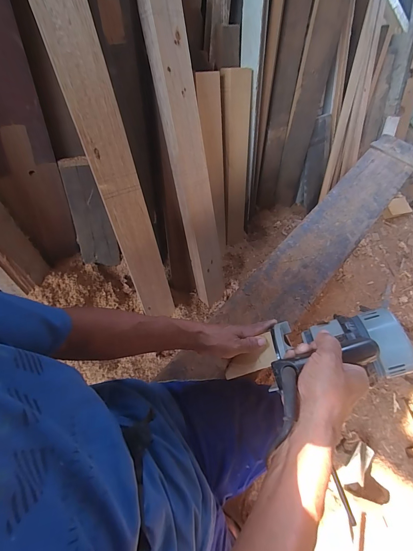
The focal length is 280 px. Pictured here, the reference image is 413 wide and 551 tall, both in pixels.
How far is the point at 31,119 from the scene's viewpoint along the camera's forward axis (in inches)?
24.79

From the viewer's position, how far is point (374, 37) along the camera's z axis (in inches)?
45.16

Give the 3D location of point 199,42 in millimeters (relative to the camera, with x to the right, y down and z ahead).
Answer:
(-23, -866, 928)

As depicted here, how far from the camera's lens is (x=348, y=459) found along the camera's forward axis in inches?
44.83

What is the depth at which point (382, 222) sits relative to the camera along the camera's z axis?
157.8 cm

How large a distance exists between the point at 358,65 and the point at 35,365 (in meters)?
1.65

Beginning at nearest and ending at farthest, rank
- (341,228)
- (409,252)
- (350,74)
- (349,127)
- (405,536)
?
(341,228) → (405,536) → (350,74) → (349,127) → (409,252)

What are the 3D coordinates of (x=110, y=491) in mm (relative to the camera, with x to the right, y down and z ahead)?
(-98, 217, 310)

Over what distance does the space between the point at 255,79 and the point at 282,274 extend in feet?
2.50

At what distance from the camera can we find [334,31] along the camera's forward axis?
3.344ft

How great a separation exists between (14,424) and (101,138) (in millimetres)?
610

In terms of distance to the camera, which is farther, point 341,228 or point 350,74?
point 350,74

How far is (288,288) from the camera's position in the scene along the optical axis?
78.1 cm

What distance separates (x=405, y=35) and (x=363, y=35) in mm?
388

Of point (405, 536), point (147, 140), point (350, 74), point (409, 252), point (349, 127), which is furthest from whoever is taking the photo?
point (409, 252)

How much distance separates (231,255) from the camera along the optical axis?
1.27m

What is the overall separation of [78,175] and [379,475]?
4.914ft

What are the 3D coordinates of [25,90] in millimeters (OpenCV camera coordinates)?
(-402, -416, 579)

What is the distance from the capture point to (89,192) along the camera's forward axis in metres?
0.77

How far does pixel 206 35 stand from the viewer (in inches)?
34.82

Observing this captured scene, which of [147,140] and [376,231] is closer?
[147,140]

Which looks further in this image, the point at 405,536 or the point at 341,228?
the point at 405,536

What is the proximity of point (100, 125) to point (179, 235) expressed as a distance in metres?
0.50
